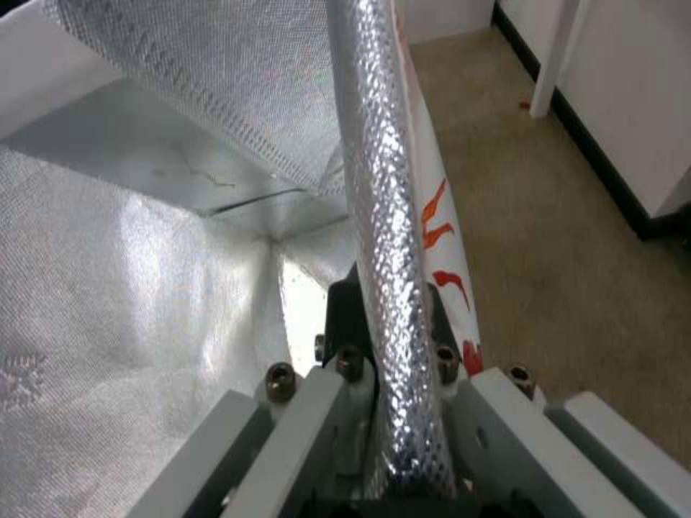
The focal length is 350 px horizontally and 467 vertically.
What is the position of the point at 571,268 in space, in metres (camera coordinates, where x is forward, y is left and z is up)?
(0.867, -0.562, -0.015)

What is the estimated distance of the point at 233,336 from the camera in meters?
0.270

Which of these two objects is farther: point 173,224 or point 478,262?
point 478,262

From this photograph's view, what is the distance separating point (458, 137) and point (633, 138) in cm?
44.2

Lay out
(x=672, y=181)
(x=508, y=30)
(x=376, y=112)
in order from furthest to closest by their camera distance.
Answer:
(x=508, y=30), (x=672, y=181), (x=376, y=112)

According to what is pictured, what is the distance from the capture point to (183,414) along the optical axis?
0.232 m

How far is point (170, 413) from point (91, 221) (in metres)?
0.100

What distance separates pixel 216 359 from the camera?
0.257 metres

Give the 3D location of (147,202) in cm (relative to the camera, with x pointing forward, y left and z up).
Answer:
(22.0, 12.6, 2.8)

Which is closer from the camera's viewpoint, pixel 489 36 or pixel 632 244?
pixel 632 244

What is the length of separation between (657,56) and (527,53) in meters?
0.490

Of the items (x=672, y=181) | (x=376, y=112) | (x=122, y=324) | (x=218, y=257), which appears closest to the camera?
(x=376, y=112)

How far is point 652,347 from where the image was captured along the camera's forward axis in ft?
2.498

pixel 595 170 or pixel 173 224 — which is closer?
pixel 173 224

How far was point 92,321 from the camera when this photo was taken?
0.198 m

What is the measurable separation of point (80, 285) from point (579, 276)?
3.214 ft

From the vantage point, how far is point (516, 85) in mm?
1195

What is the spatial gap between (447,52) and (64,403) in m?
1.415

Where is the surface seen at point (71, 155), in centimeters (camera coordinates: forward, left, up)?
(17.6, 14.0, 4.0)

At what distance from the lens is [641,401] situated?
714mm

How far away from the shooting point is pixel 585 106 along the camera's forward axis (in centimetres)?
100.4

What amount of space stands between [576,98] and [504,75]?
26.5 cm

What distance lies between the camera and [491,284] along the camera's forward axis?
0.866m
